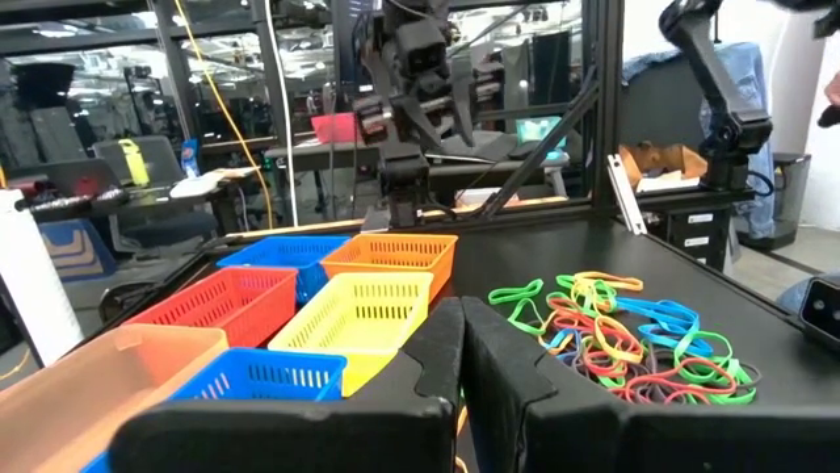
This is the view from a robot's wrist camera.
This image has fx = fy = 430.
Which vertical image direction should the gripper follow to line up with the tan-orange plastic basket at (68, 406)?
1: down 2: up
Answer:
1: down
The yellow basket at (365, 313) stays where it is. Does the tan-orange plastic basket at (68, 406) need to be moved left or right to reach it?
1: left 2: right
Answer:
2: right
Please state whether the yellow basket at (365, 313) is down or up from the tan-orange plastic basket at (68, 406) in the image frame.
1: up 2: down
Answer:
1: up
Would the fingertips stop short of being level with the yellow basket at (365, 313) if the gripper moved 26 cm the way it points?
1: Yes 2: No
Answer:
1: Yes
